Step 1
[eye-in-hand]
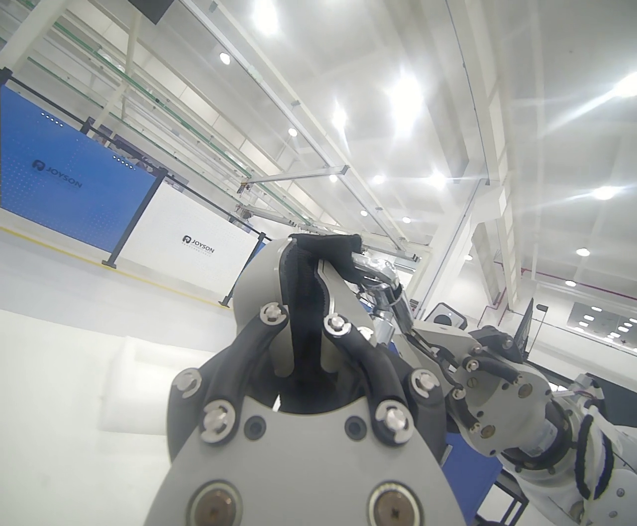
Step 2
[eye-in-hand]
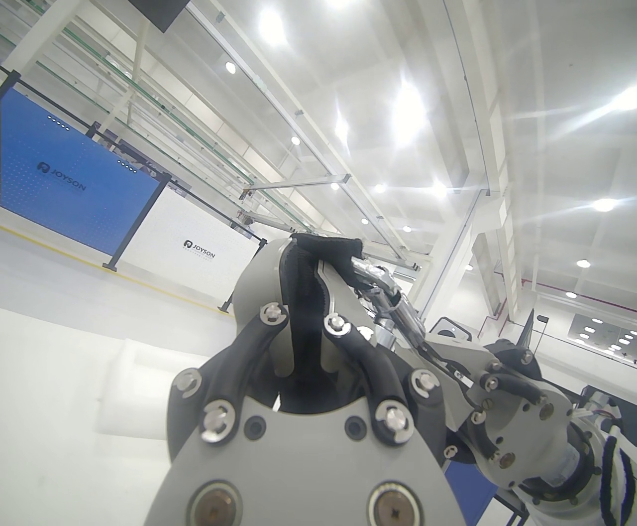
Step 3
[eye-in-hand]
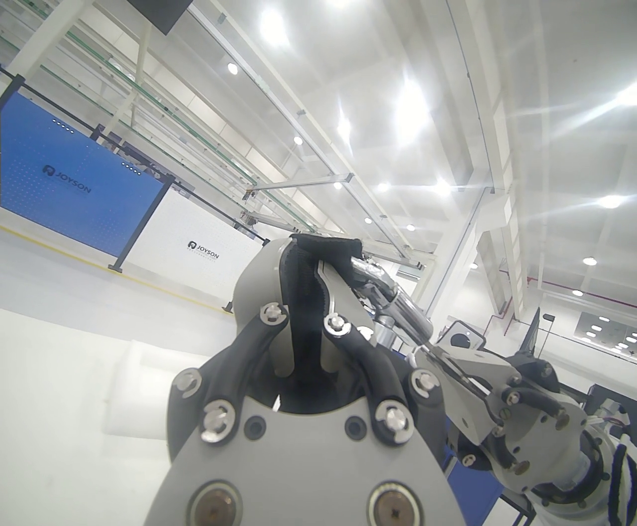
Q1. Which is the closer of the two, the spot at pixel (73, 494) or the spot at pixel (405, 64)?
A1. the spot at pixel (73, 494)

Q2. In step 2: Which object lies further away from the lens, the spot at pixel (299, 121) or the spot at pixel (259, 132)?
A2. the spot at pixel (259, 132)

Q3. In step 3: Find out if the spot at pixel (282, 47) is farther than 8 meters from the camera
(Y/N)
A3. N

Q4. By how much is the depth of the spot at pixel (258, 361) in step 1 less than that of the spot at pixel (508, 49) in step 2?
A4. 2.50 meters

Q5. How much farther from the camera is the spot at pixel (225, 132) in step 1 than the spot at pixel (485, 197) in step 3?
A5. 1.83 meters

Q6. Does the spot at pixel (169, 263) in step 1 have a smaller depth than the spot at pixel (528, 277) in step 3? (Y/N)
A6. Y

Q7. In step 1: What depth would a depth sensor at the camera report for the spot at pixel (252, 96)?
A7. roughly 4.66 meters

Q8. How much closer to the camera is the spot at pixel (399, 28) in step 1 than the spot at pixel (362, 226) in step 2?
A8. 3.77 meters

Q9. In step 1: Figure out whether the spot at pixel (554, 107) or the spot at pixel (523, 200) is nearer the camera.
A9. the spot at pixel (554, 107)

